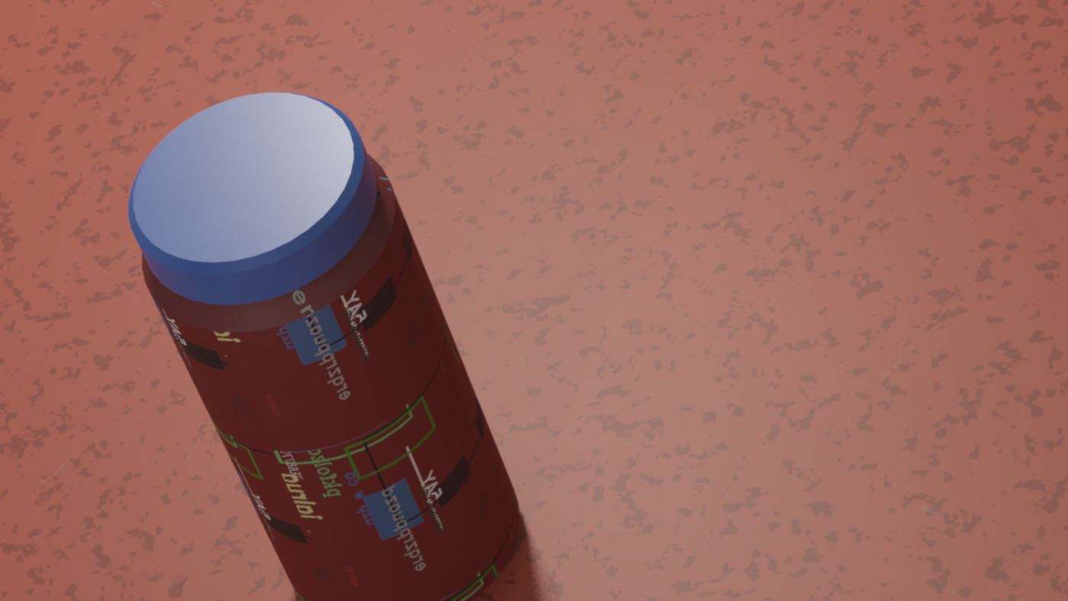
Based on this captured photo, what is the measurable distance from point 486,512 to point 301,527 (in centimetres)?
5.0

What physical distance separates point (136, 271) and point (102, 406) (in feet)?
0.17

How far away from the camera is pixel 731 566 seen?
38.44 inches

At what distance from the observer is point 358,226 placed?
89.6 centimetres

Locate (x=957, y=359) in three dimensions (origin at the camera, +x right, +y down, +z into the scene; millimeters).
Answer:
(112, 16, 1004)

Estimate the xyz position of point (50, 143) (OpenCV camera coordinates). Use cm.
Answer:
(-14.7, -4.8, 115.0)

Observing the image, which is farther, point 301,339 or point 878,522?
point 878,522

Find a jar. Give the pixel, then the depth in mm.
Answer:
(323, 353), 904 mm

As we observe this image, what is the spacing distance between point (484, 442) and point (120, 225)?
19.4 centimetres

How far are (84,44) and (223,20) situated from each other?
0.04 meters

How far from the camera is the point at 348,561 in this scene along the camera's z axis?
37.81 inches

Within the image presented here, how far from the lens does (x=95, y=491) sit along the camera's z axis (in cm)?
105.0

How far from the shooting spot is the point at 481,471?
0.97 metres

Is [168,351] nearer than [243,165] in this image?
No

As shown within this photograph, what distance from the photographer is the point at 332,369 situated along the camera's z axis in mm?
908

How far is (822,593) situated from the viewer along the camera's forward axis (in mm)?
963

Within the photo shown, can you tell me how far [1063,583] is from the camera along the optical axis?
0.95 meters

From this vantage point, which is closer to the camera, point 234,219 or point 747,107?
point 234,219
